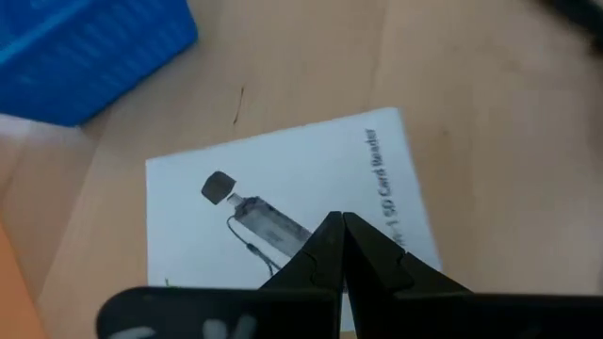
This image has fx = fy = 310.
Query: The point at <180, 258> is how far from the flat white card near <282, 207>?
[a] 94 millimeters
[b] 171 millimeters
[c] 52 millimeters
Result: [c] 52 millimeters
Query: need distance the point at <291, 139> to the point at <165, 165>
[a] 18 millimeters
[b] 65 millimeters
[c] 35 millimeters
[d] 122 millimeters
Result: [b] 65 millimeters
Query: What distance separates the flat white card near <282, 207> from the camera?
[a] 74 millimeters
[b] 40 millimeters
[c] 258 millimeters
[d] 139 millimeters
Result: [d] 139 millimeters
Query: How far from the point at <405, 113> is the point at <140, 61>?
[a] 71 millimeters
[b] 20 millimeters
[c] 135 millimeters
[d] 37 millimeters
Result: [c] 135 millimeters
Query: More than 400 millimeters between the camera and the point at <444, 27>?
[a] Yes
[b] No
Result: [b] No
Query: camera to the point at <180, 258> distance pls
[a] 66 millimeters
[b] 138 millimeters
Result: [b] 138 millimeters
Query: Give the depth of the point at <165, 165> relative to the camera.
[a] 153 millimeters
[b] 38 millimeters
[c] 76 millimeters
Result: [a] 153 millimeters
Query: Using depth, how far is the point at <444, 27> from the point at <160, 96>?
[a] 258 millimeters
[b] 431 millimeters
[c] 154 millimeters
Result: [c] 154 millimeters
